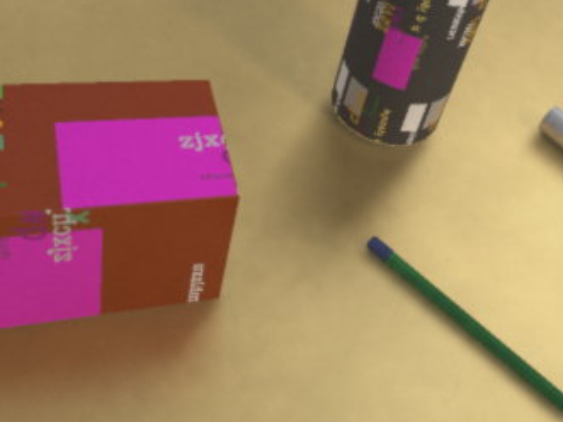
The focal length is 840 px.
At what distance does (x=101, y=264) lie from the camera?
0.356 m

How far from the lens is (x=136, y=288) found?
1.232ft

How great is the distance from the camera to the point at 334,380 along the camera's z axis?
38.0cm

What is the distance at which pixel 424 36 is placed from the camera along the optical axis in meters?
0.411

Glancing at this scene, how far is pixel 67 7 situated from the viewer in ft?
1.666

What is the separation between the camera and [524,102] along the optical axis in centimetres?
52.4

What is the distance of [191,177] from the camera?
34.3 centimetres

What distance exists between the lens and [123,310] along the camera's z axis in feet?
1.267

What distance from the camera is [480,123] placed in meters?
0.504
